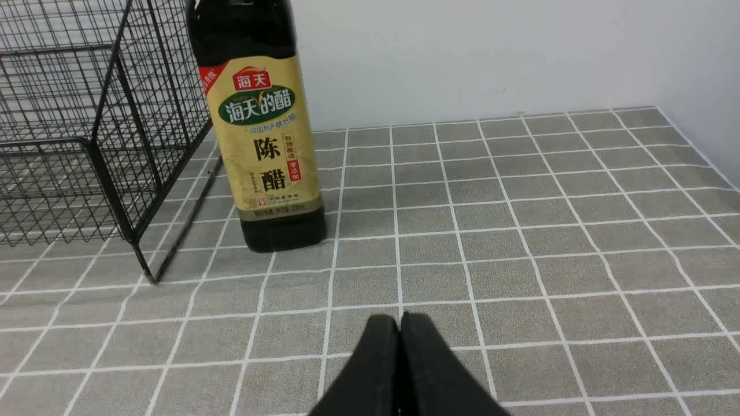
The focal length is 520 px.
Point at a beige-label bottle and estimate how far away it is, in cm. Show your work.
Position in the image: (260, 133)
Endpoints: (215, 128), (307, 112)
Apparent span = sqrt((307 - 215)^2 + (128 - 112)^2) = 93 px
Actual span: about 6.2 cm
Depth = focal length * actual span / apparent span = 520 * 6.2 / 93 = 34.7 cm
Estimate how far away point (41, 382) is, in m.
0.333
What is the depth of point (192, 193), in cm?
50.6
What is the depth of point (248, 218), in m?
0.395
